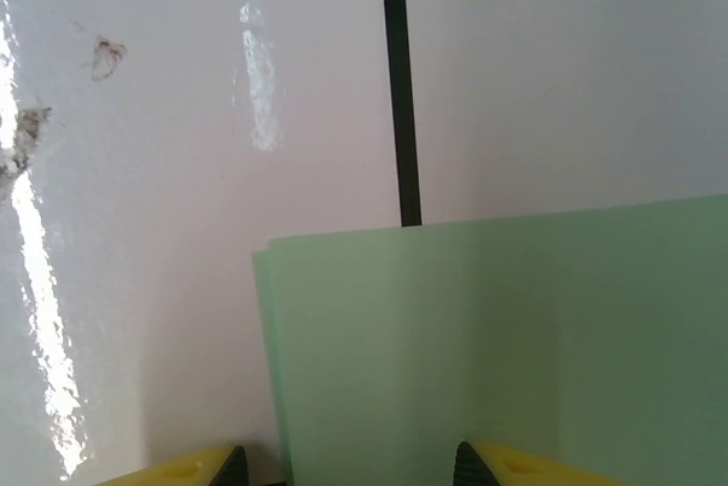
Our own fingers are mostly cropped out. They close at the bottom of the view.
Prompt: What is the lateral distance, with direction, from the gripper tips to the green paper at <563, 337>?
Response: It's 1.7 in to the right.

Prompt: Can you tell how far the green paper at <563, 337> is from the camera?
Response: Close to 3.9 in.

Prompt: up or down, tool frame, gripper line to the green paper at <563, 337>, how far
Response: Nudge it 0.8 in up.

